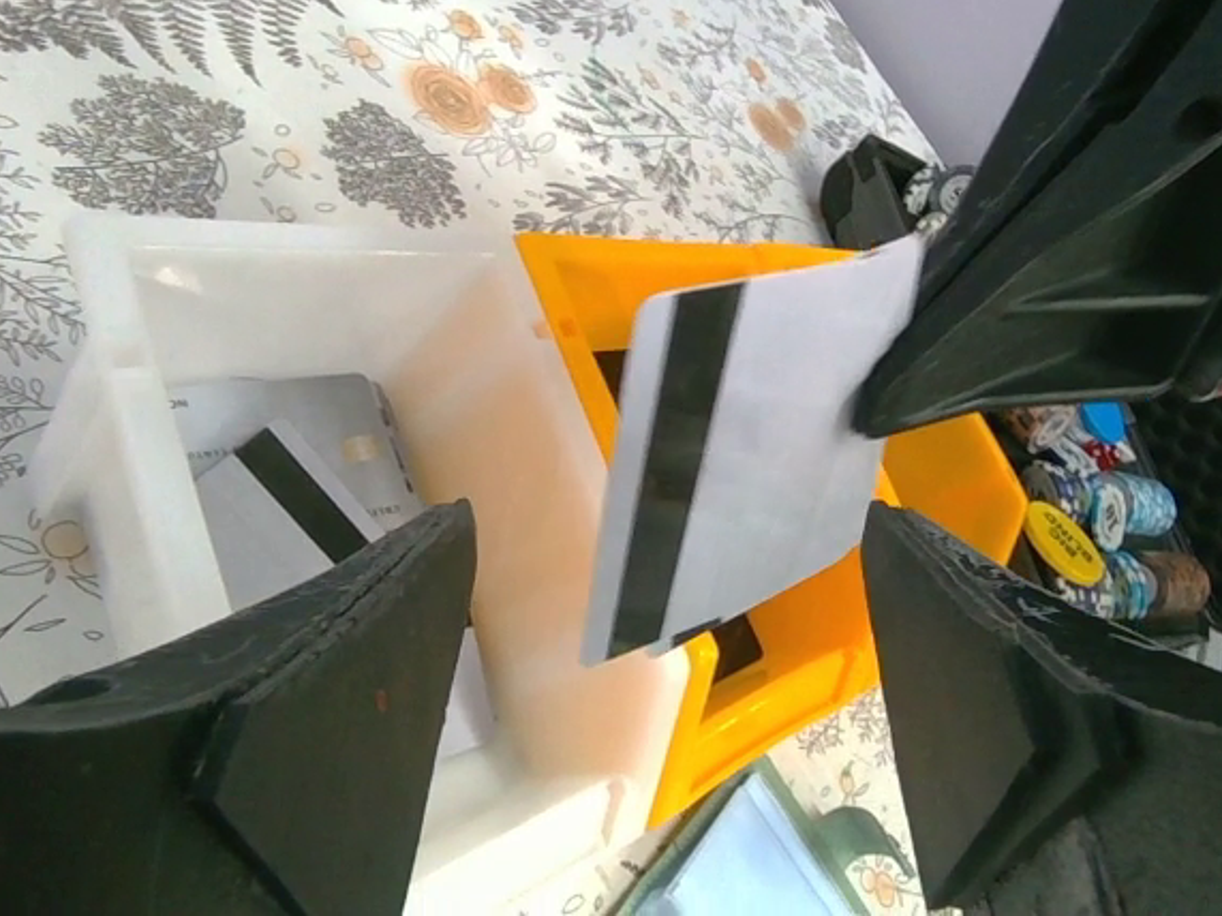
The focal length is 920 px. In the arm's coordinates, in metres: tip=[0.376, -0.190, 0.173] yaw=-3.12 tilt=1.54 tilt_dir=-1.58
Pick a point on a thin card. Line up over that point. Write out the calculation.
Thin card: at (741, 476)
Spot straight below the gripper: (623, 560)
Error right in the image ≈ 0.015 m
Error up in the image ≈ 0.018 m
Image right, in the arm's axes = (cos(yaw), sin(yaw)) = (cos(-3.12), sin(-3.12)) = (-1.000, -0.022)
Image up, in the arm's axes = (-sin(yaw), cos(yaw)) = (0.022, -1.000)
Move = error right × image right + error up × image up = 0.015 × (-1.000, -0.022) + 0.018 × (0.022, -1.000) = (-0.015, -0.018) m
New position = tip + move = (0.376, -0.190) + (-0.015, -0.018) = (0.361, -0.208) m
Length of the move = √((-0.015)² + (-0.018)²) = 0.023 m
Lined up to begin with (within 0.02 m)? 0.023 ≥ 0.02, so no
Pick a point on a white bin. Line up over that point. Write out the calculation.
White bin: at (219, 300)
Spot straight below the gripper: (623, 560)
Error right in the image ≈ -0.068 m
Error up in the image ≈ 0.087 m
Image right, in the arm's axes = (cos(yaw), sin(yaw)) = (cos(-3.12), sin(-3.12)) = (-1.000, -0.022)
Image up, in the arm's axes = (-sin(yaw), cos(yaw)) = (0.022, -1.000)
Move = error right × image right + error up × image up = -0.068 × (-1.000, -0.022) + 0.087 × (0.022, -1.000) = (0.070, -0.086) m
New position = tip + move = (0.376, -0.190) + (0.070, -0.086) = (0.446, -0.276) m
Length of the move = √(0.070² + (-0.086)²) = 0.111 m
Lined up to begin with (within 0.02 m)? 0.111 ≥ 0.02, so no
